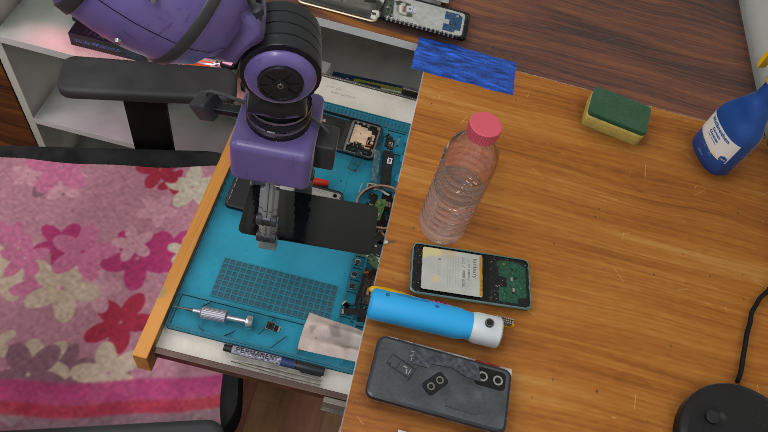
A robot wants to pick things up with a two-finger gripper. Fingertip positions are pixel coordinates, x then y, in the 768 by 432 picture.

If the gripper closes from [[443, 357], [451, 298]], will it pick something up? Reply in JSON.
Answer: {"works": true}

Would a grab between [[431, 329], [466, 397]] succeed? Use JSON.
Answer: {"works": false, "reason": "finger_hits_object"}

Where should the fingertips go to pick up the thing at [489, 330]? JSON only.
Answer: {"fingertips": [[418, 291], [448, 356]]}

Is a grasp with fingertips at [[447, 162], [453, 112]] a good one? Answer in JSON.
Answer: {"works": false, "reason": "slips"}

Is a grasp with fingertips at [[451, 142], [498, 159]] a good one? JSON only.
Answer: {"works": true}

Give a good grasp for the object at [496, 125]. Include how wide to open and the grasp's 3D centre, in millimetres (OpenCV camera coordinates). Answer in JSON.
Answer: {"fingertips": [[454, 132], [502, 152]], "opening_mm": 58, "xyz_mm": [105, -82, 719]}

